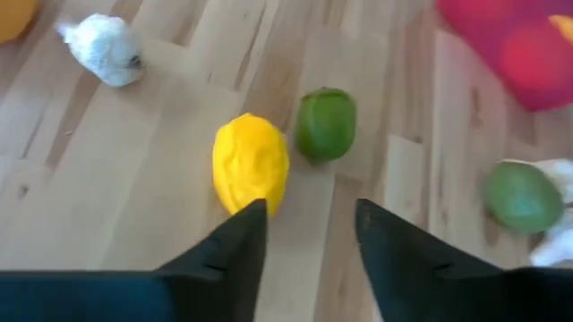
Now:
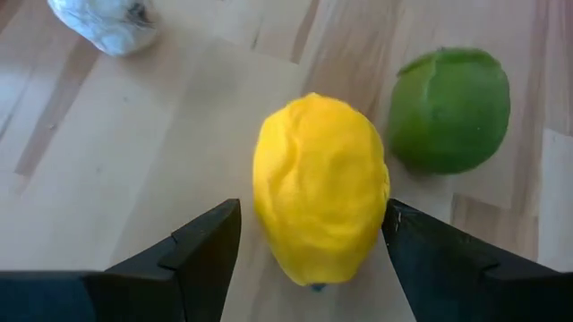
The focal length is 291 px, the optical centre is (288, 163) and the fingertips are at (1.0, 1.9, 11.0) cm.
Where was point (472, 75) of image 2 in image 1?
[335, 105]
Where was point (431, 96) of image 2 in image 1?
[313, 116]
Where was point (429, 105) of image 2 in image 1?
[312, 121]
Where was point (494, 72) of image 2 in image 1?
[347, 102]
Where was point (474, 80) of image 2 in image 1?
[335, 108]
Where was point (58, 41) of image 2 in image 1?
[68, 73]
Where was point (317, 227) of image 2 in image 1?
[248, 187]
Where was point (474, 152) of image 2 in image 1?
[338, 147]
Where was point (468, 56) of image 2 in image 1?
[334, 94]
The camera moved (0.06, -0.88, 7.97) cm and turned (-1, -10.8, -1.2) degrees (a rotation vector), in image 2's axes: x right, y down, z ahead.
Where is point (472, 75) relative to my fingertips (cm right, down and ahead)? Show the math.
In image 1: (335, 105)
Lens distortion: small
Corrected for the turn = (335, 105) rotated by (1, 10.8, 1.2) degrees = (395, 98)
Parallax in x = 395 - 472 = -77 px
Pixels from centre = 395 - 288 = 107 px
Depth = (focal length × move right - pixels from centre × move ahead) / parallax = (291 × 0.06 - 107 × 7.97) / (-77) = (17.46 - 852.79) / (-77) = -835.33 / (-77) = 10.8 cm
Right of the camera = (x - centre x) × depth / focal length = (472 - 288) × 10.8 / 291 = 6.8 cm
Down from the camera = (y - centre y) × depth / focal length = (75 - 163) × 10.8 / 291 = -3.3 cm
From the fingertips = (right, down, depth) - fingertips = (6.8, -3.3, 10.8) - (1.0, 1.9, 11.0) = (5.8, -5.2, -0.2) cm
Between the fingers? no
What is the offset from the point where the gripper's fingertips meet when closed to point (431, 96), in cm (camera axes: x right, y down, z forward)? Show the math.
In image 1: (313, 116)
Lens distortion: small
Corrected for the turn = (313, 116) rotated by (1, 10.8, 1.2) degrees = (371, 110)
Parallax in x = 371 - 431 = -60 px
Pixels from centre = 371 - 288 = 83 px
Depth = (focal length × move right - pixels from centre × move ahead) / parallax = (291 × 0.06 - 83 × 7.97) / (-60) = (17.46 - 661.51) / (-60) = -644.05 / (-60) = 10.7 cm
Right of the camera = (x - centre x) × depth / focal length = (431 - 288) × 10.7 / 291 = 5.3 cm
Down from the camera = (y - centre y) × depth / focal length = (96 - 163) × 10.7 / 291 = -2.5 cm
From the fingertips = (right, down, depth) - fingertips = (5.3, -2.5, 10.7) - (1.0, 1.9, 11.0) = (4.3, -4.4, -0.3) cm
Between the fingers? no
